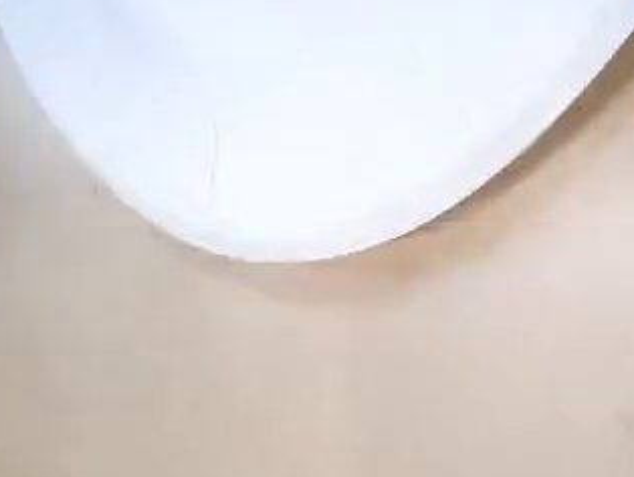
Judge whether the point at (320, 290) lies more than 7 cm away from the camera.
Yes.
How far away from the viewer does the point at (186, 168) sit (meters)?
0.137
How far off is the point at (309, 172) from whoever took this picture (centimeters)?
11.5
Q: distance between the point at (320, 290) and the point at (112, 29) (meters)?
0.068
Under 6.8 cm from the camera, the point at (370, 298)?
No.
